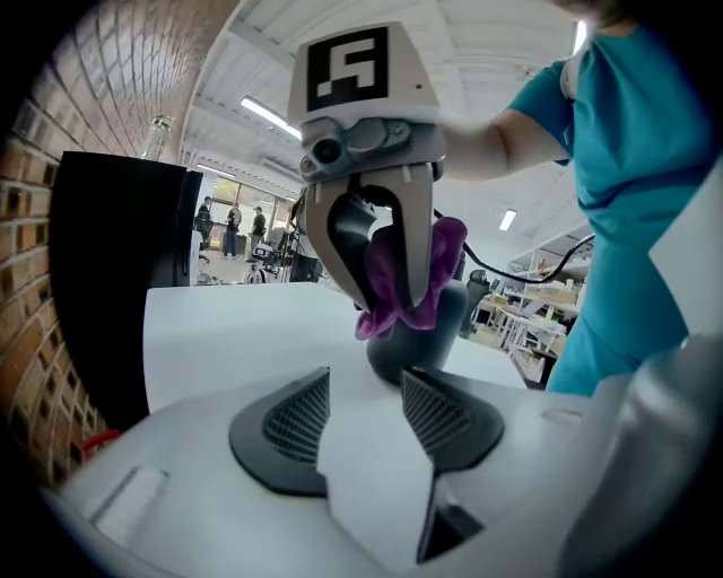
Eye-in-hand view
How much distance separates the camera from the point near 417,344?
Approx. 220 millimeters.
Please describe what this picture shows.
A gripper bearing a black-and-white square marker holds a purple item above a white table in a workshop-like room, with a person in teal clothing standing close by.
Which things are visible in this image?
Visible are grippers, a purple item, a dark rounded object, a white table, a tall black object, a brick wall, shelves and several people.
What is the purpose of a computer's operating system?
It manages the computer's hardware and allows other programs to run.
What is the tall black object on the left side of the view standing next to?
A brick wall.
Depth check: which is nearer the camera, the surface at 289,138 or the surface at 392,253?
The surface at 392,253.
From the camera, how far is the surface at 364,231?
Approx. 150 millimeters.
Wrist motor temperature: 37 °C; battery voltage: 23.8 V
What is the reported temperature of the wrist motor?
37 °C.
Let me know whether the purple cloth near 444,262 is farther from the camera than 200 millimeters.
No.
